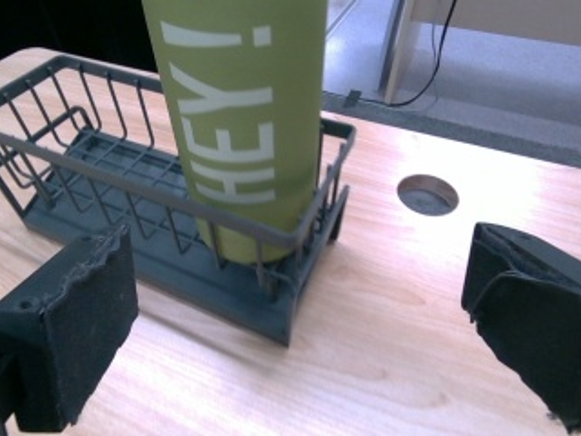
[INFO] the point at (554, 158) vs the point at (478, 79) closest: point at (554, 158)
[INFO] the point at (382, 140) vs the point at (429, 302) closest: point at (429, 302)
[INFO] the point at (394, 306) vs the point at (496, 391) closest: point at (496, 391)
